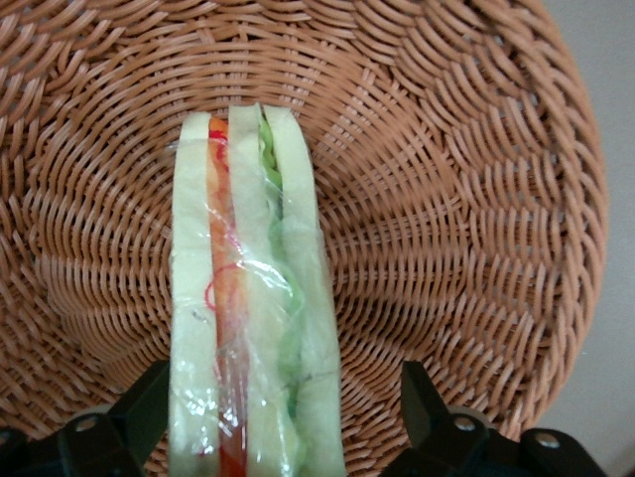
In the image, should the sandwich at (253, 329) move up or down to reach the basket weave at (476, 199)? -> up
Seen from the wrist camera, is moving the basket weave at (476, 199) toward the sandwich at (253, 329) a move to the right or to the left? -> left
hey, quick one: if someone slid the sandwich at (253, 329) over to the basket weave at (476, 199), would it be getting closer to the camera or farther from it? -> farther
